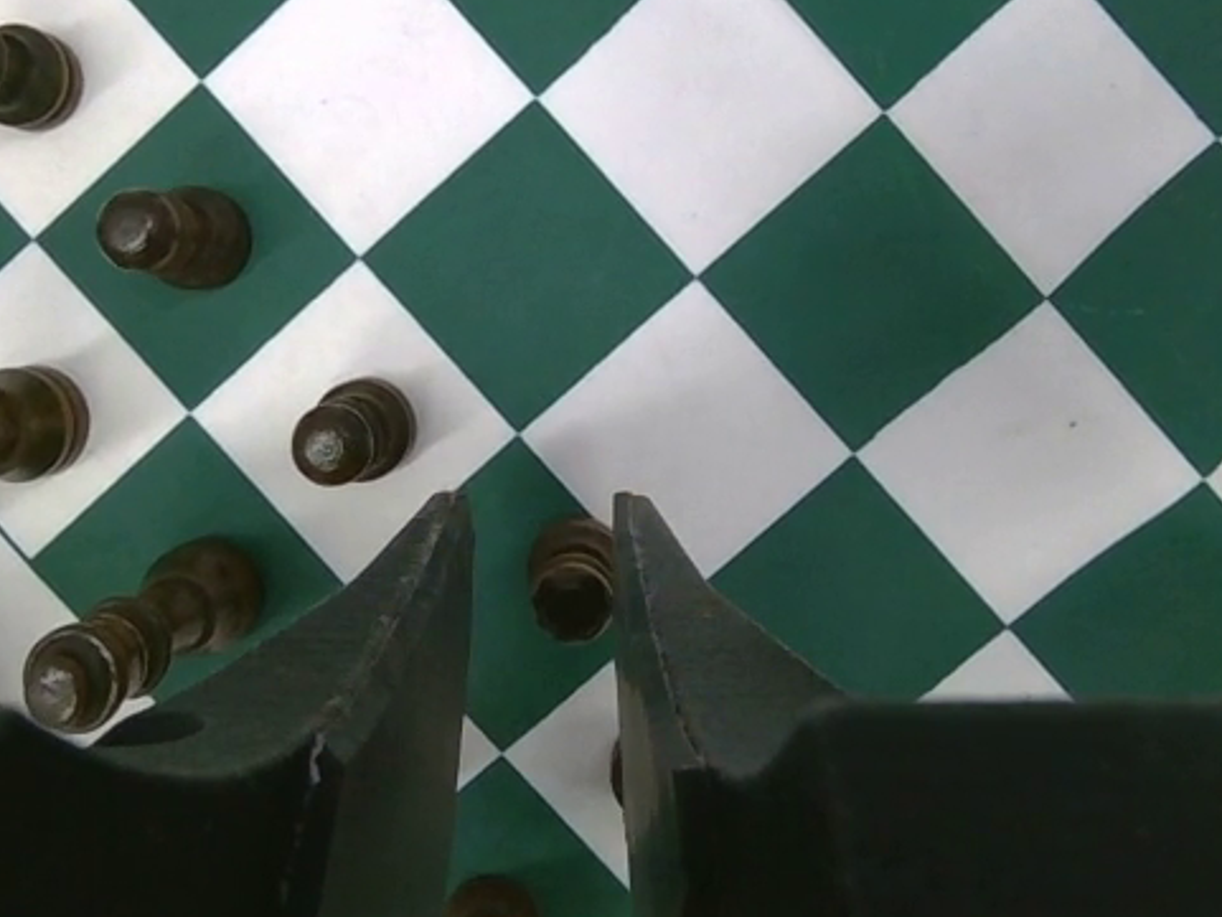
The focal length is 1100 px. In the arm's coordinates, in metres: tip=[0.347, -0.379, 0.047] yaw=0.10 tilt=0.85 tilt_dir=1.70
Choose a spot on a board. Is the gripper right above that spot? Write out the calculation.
Board: pixel (931, 240)
Spot straight below the gripper: (551, 494)
Gap right in the picture ≈ 0.059 m
Gap up in the picture ≈ 0.039 m
Picture right, in the arm's axes = (cos(yaw), sin(yaw)) = (cos(0.10), sin(0.10)) = (0.995, 0.100)
Picture up, in the arm's axes = (-sin(yaw), cos(yaw)) = (-0.100, 0.995)
Move = gap right × picture right + gap up × picture up = 0.059 × (0.995, 0.100) + 0.039 × (-0.100, 0.995) = (0.055, 0.045) m
Goal = tip + move = (0.347, -0.379) + (0.055, 0.045) = (0.402, -0.334) m
Length of the move = √(0.055² + 0.045²) = 0.071 m
Lined up (within 0.02 m)? 0.071 ≥ 0.02, so no
